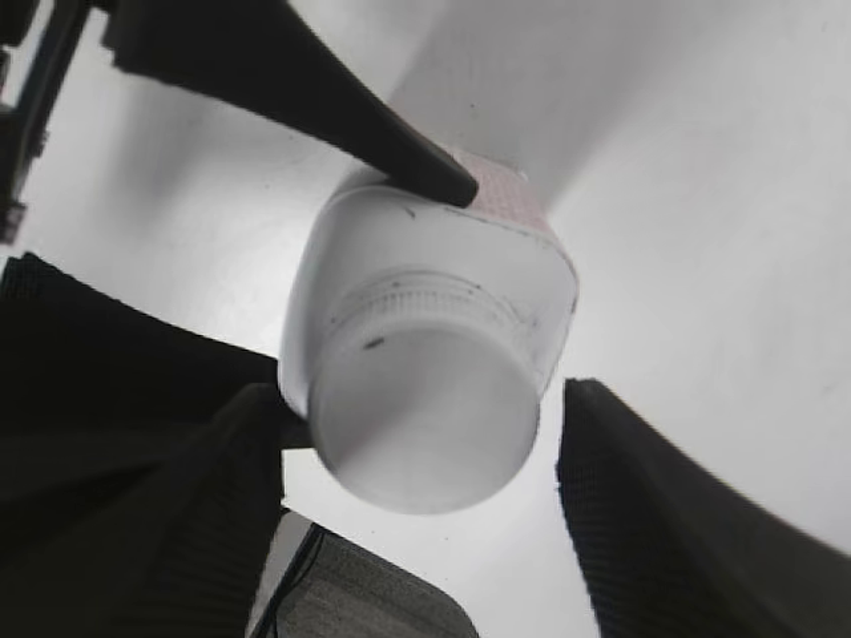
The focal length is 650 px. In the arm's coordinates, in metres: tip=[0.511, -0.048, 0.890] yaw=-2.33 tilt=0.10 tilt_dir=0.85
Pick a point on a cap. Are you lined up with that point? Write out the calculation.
Cap: pixel (423, 414)
Spot straight below the gripper: (422, 431)
Offset right in the picture ≈ 0.002 m
Offset up in the picture ≈ 0.013 m
Picture right, in the arm's axes = (cos(yaw), sin(yaw)) = (cos(-2.33), sin(-2.33)) = (-0.688, -0.725)
Picture up, in the arm's axes = (-sin(yaw), cos(yaw)) = (0.725, -0.688)
Move = offset right × picture right + offset up × picture up = 0.002 × (-0.688, -0.725) + 0.013 × (0.725, -0.688) = (0.008, -0.010) m
Goal = tip + move = (0.511, -0.048) + (0.008, -0.010) = (0.519, -0.058) m
Length of the move = √(0.008² + (-0.010)²) = 0.013 m
Lined up (within 0.02 m)? 0.013 < 0.02, so yes
